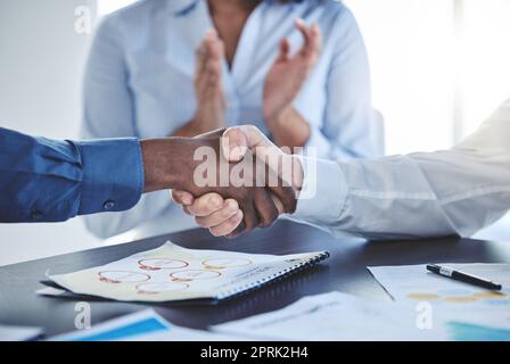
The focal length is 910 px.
The range from the camera to the black pen at [462, 276] is 1.000 m.
Measured from the camera, the shirt cuff at [110, 174] is 1.174 m away.
In camera coordinates, the notebook spiral binding at [273, 278] has a depth of 1.000 m.
As the crow flies, the notebook spiral binding at [273, 278] to the spiral notebook at [180, 275] is 0.108 m.
Looking through the camera, the spiral notebook at [180, 275] is about 1.027 m away.
Comparing the spot at pixel [417, 220] and the spot at pixel [196, 298], the more distant object is the spot at pixel [417, 220].
The picture puts the spot at pixel [371, 166] at a depth of 1.307 m.
The picture puts the spot at pixel [434, 159] at a depth of 1.325 m.
